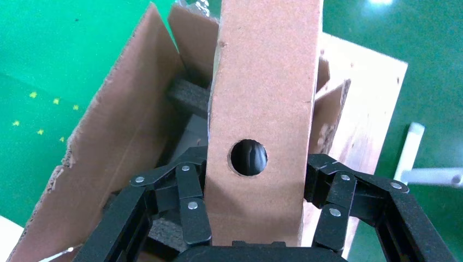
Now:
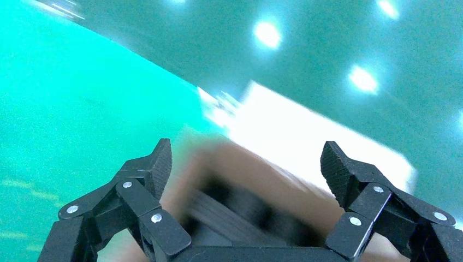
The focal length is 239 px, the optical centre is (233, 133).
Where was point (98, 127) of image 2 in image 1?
[78, 41]
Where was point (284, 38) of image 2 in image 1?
out of view
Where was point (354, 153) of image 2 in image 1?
[312, 45]
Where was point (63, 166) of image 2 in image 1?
[55, 77]
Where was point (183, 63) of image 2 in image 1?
out of view
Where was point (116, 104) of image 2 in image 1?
[91, 18]
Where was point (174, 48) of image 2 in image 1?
out of view
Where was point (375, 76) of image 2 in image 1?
out of view
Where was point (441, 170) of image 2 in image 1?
[391, 54]
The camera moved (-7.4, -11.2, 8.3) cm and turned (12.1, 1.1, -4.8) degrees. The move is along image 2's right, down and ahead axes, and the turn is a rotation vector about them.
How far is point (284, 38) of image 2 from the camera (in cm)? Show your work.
Match in image 1: out of view, so can't triangulate
Depth by eye ≈ 59.9 cm
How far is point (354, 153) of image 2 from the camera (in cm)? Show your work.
Match in image 1: (312, 45)
Lens distortion: small
Without the rotation = (312, 45) rotated by (-12.1, -1.1, 4.8) degrees = (308, 105)
Disparity in y = 105 - 153 = -48 px
Pixels from centre = 105 - 133 = -28 px
Depth = (focal length · move down - pixels from centre · move ahead) / disparity = (239 · (-11.2) - (-28) · 8.3) / (-48) = (-2676.8 - (-232.4)) / (-48) = -2444.4 / (-48) = 50.9 cm
